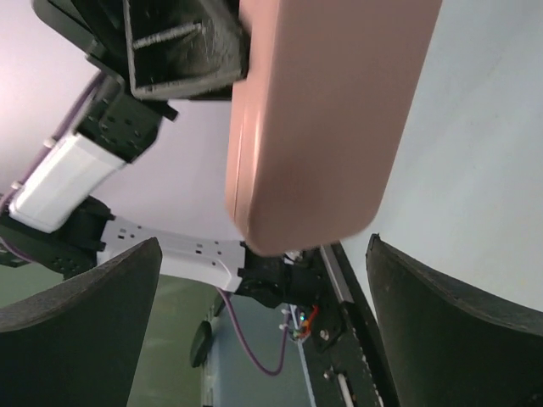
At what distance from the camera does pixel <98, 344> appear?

about 92 mm

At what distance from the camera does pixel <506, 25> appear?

about 426 mm

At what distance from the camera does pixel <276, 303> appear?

about 552 mm

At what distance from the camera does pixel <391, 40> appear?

about 127 mm

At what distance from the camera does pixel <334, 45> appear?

about 118 mm

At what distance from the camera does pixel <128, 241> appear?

about 475 mm

